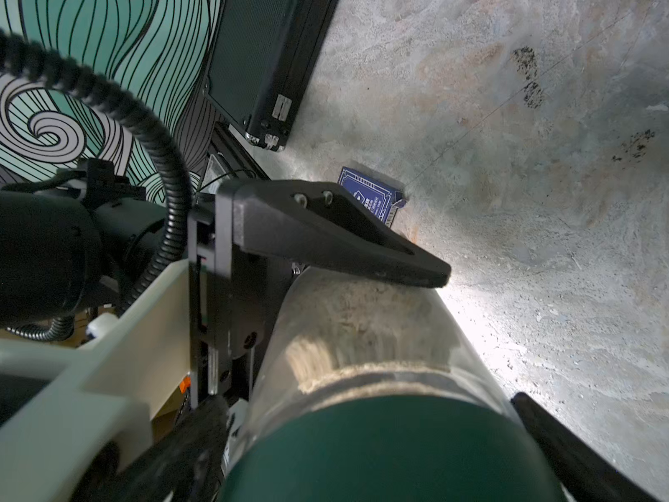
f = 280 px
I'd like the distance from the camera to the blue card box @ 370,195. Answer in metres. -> approx. 0.34 m
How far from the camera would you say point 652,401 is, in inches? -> approx. 7 in
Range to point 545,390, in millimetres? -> approx. 230 mm
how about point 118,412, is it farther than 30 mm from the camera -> yep
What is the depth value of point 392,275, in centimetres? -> approx. 10 cm
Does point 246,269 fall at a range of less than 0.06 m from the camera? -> nope
